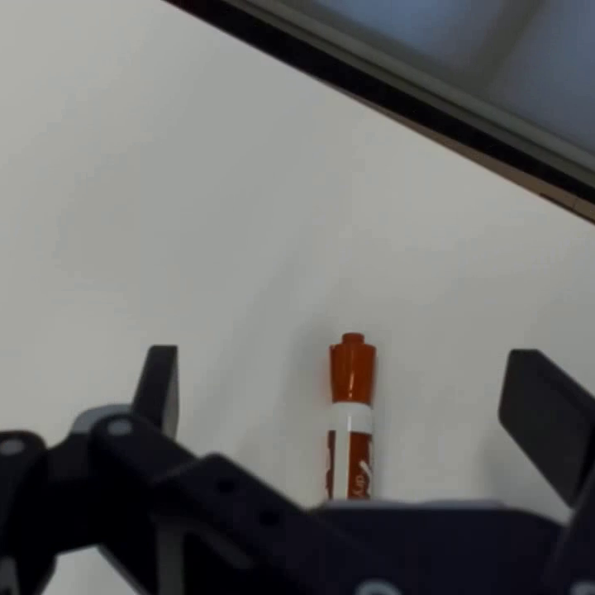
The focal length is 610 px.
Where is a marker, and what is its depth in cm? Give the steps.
Position in the image: (349, 464)
Endpoints: (330, 415), (372, 416)
Size in the image = sqrt((372 - 330)**2 + (416 - 415)**2) = 42 px
True size ~ 1.7 cm
Depth = focal length * true size / size in the image = 610 * 1.7 / 42 = 24.7 cm
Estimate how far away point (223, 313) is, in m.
0.260
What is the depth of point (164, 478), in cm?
9.3
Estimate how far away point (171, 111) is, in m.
0.286
